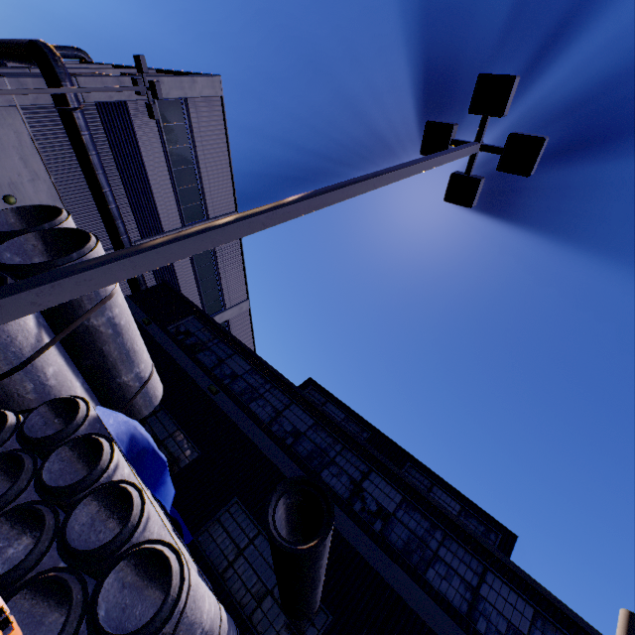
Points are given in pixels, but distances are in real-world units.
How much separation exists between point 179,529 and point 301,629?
3.87 meters

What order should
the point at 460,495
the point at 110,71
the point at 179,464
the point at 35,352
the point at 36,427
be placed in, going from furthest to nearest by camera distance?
the point at 110,71
the point at 460,495
the point at 179,464
the point at 35,352
the point at 36,427

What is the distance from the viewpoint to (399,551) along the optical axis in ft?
29.6

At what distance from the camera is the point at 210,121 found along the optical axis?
19.4m

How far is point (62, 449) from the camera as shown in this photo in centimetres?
502

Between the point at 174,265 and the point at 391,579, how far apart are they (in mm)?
20904

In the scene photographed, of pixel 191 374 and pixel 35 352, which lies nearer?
pixel 35 352

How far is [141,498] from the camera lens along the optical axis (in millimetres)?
4551

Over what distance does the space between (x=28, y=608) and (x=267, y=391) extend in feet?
31.1

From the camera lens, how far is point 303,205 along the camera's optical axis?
11.9ft

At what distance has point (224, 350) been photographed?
14922 millimetres

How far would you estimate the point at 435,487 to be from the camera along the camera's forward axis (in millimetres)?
13328

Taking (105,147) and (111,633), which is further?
(105,147)

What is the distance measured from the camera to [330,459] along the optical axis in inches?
434

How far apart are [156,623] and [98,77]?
66.1 ft

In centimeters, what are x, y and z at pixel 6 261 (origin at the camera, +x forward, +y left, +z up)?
(711, 696, 125)

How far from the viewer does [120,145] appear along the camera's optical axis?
54.6 feet

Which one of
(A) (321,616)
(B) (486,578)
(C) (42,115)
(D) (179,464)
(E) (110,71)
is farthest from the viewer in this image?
(E) (110,71)

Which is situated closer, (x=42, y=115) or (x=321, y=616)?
(x=321, y=616)

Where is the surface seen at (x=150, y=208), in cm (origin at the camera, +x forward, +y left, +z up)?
(1917, 1010, 656)

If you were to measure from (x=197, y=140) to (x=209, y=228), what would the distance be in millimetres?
20247

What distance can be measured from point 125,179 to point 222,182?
616 centimetres

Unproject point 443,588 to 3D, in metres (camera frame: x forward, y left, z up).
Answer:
(8.41, -3.33, -7.19)
